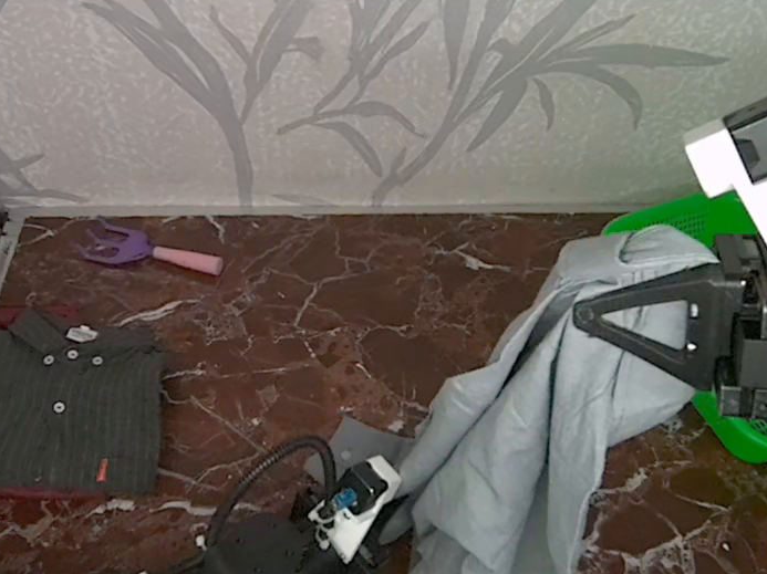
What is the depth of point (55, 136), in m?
1.184
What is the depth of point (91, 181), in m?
1.261
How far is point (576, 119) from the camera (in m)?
1.172
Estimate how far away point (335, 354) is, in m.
1.088
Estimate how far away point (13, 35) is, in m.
1.051
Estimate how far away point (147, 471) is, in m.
0.931
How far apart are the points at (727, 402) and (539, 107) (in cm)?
82.0
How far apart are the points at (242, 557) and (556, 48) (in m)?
0.788
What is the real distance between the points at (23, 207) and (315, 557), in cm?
85.1
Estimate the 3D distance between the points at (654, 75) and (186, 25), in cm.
63.4
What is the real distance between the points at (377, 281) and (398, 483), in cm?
51.1
